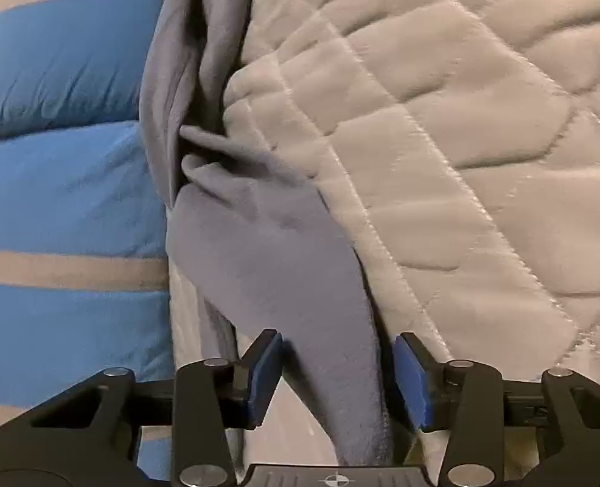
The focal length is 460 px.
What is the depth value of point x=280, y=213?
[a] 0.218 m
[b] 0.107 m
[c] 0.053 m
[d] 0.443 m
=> a
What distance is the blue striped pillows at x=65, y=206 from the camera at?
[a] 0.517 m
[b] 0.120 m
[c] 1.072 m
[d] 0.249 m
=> a
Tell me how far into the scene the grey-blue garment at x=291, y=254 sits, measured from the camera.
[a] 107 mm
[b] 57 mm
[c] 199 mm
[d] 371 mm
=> c
